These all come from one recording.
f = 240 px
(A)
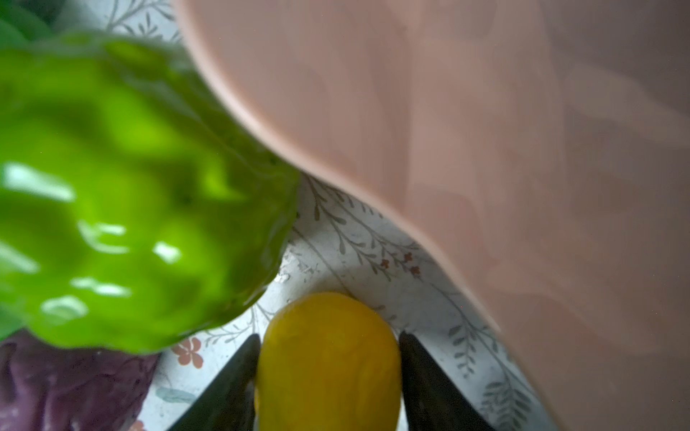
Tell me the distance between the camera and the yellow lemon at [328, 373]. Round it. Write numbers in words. Seven centimetres
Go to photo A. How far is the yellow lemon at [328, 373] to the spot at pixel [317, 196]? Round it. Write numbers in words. Six centimetres
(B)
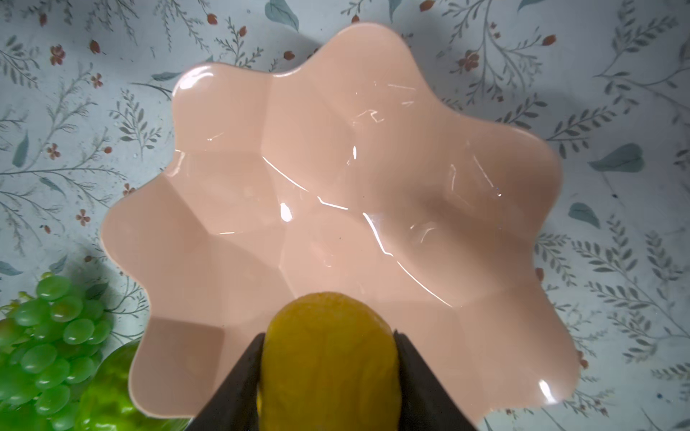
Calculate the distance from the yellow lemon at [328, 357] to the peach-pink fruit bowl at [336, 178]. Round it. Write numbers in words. Twelve centimetres
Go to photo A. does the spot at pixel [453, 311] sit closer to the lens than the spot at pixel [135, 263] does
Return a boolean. False
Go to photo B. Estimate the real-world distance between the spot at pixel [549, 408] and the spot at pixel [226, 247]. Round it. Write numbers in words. Twenty-six centimetres
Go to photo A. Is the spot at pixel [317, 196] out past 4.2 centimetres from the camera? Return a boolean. True
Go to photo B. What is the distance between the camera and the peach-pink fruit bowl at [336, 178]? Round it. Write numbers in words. Seventeen centimetres
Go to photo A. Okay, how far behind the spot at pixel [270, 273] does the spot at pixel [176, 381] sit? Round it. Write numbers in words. Six centimetres
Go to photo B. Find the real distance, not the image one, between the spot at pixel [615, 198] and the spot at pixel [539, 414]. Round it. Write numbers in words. Fifteen centimetres
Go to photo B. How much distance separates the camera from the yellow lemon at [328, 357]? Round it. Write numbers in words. Seven centimetres
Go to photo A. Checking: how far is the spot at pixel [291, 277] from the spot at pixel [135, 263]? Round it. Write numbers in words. Seven centimetres
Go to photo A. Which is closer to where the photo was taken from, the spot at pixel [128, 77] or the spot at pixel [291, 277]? The spot at pixel [128, 77]
